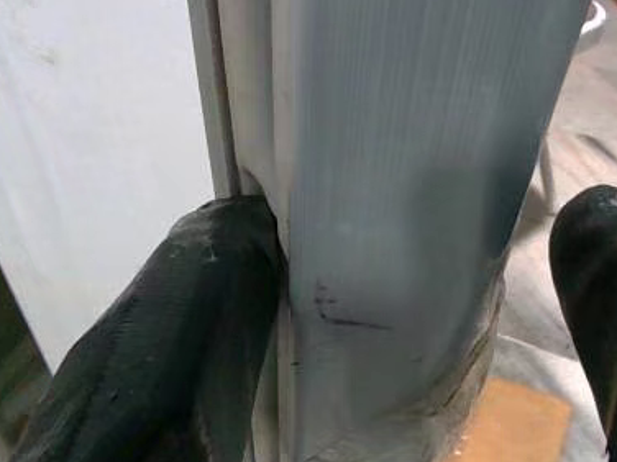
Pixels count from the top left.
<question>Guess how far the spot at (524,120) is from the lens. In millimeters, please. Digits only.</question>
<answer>73</answer>
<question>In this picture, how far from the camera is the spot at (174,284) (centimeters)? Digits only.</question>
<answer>7.1</answer>
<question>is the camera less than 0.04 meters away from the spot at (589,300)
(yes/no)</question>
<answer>No.</answer>
